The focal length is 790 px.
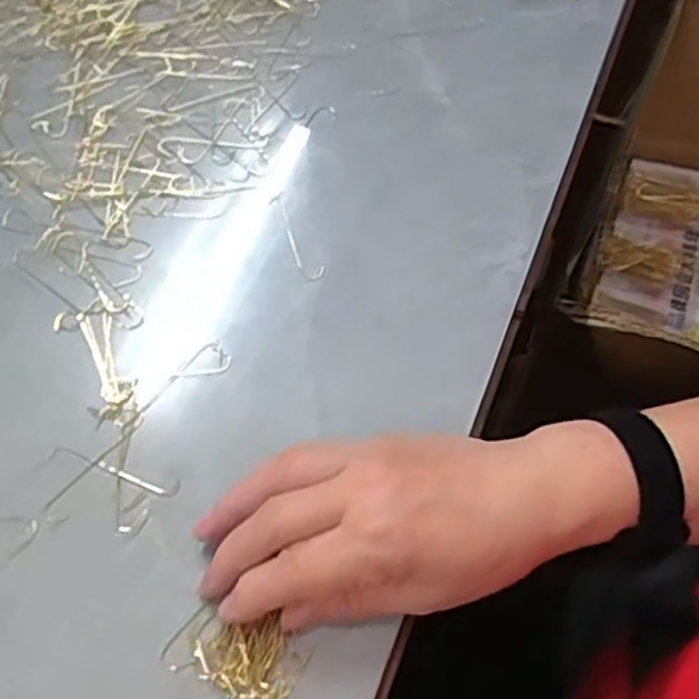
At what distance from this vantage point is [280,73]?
495 mm

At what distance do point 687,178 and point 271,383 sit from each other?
1.838 feet

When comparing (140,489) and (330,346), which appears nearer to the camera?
(140,489)

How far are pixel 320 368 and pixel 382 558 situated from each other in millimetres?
124

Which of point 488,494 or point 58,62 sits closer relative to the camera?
point 488,494

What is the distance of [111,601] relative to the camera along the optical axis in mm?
343

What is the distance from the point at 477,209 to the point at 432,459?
0.172 meters

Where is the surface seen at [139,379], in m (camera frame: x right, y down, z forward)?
(-0.104, 0.015, 0.395)

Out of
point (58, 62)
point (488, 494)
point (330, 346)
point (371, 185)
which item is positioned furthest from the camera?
point (58, 62)

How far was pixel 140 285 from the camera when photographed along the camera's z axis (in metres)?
0.422

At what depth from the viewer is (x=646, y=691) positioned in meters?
0.366

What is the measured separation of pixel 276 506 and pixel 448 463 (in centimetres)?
7.3

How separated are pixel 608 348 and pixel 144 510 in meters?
0.293

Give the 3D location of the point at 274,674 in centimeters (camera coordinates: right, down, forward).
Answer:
(-3.0, 13.1, 32.3)

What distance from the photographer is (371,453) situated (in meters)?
0.328

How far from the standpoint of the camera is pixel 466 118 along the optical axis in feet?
1.545

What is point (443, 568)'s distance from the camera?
30.7 centimetres

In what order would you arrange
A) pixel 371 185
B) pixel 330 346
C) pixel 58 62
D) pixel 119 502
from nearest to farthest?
pixel 119 502
pixel 330 346
pixel 371 185
pixel 58 62

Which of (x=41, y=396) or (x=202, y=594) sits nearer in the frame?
(x=202, y=594)

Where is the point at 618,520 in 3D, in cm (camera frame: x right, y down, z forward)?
(11.3, 7.2, 32.9)

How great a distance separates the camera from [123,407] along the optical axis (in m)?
0.388

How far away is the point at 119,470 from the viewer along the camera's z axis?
37.3 cm

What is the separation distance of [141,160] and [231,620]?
0.881 feet
